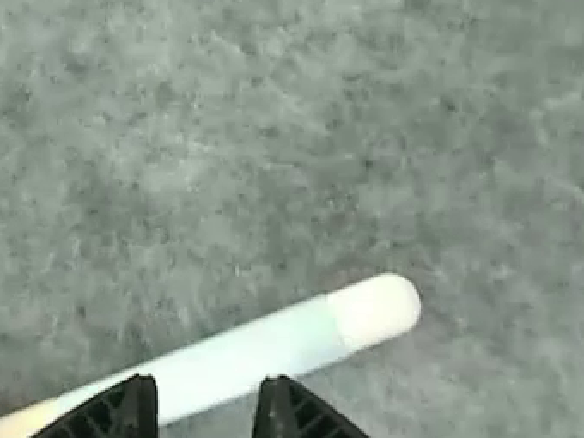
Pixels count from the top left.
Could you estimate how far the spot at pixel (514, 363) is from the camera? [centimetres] 14.4
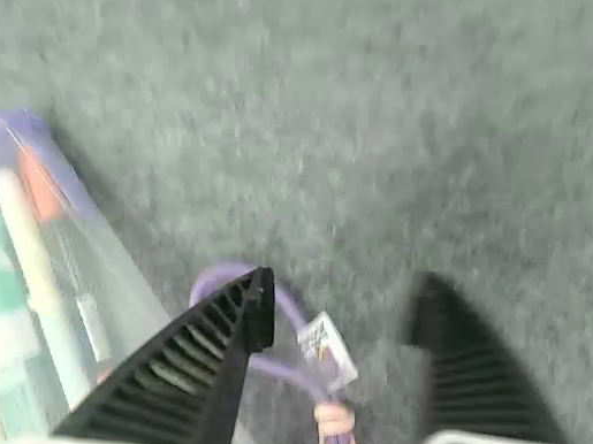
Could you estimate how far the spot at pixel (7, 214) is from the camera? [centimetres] 25.4
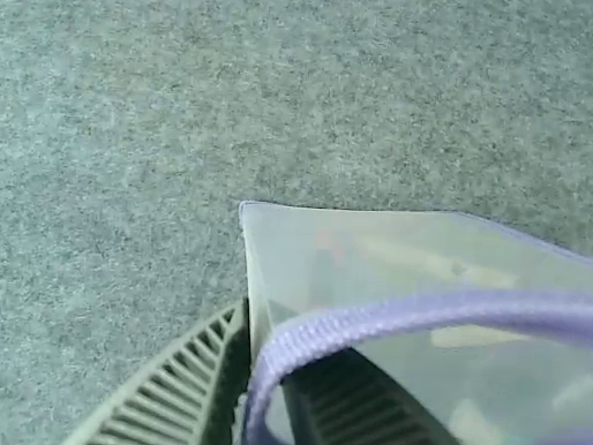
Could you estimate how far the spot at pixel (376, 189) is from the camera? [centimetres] 30.8
